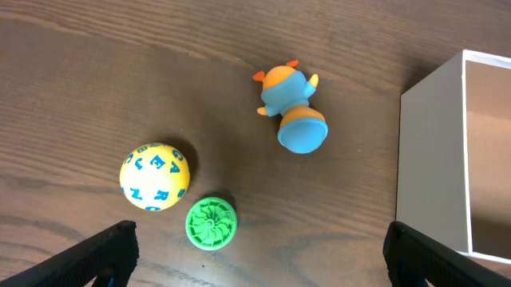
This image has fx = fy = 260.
[request] Suppose the lens faces north horizontally: is the yellow lettered ball at [155, 172] more to the east or west of the image centre?
(a) west
(b) east
[reply] (a) west
[request] If a cover slid in from the right edge of the image, would the green disc at [211, 220] be hidden after or before the blue toy at [288, 91]?
(a) before
(b) after
[reply] (b) after
[request] If the arm must stay on the far side of the blue toy at [288, 91] from the yellow lettered ball at [155, 172], which side of the blue toy at [288, 91] should it be on, right or left?
(a) right
(b) left
[reply] (a) right
[request] If rows were numbered upward starting from the bottom edge, which of the blue toy at [288, 91] or the green disc at [211, 220] would be in a lower-numbered row?
(a) the green disc
(b) the blue toy
[reply] (a) the green disc
[request] Sweeping upward from the bottom border of the picture, would the yellow lettered ball at [155, 172] be reached after the green disc at [211, 220]?
(a) yes
(b) no
[reply] (a) yes
